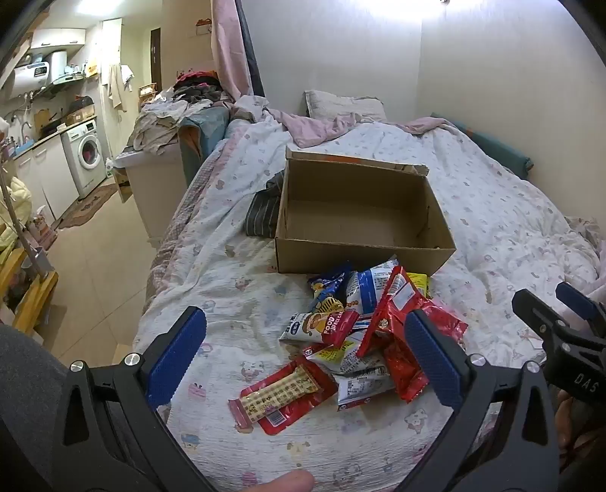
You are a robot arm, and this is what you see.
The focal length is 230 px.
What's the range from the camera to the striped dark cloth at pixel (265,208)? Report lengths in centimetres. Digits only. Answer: 45.7
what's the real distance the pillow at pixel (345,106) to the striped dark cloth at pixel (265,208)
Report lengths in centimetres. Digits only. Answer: 143.9
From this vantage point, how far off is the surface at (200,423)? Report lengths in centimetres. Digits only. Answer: 17.3
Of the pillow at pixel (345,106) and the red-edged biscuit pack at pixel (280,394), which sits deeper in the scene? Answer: pillow
